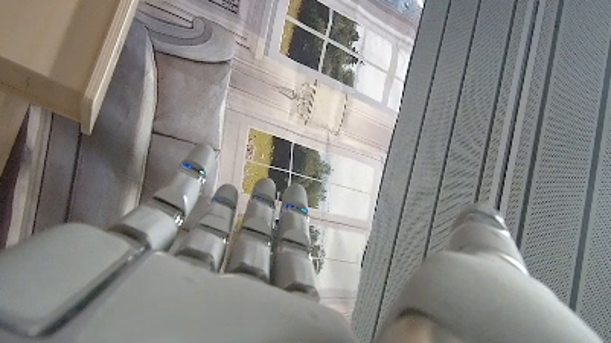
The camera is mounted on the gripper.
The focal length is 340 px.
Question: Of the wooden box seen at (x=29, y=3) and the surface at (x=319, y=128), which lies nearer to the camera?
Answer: wooden box seen at (x=29, y=3)

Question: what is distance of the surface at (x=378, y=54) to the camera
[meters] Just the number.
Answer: 1.010

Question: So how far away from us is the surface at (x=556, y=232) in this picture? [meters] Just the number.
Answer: 1.174

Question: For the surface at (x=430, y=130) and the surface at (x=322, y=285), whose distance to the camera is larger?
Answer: surface at (x=430, y=130)

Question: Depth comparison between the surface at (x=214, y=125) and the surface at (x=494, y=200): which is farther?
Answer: surface at (x=494, y=200)

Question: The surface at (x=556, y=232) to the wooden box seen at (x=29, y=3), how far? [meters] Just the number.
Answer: 1.453

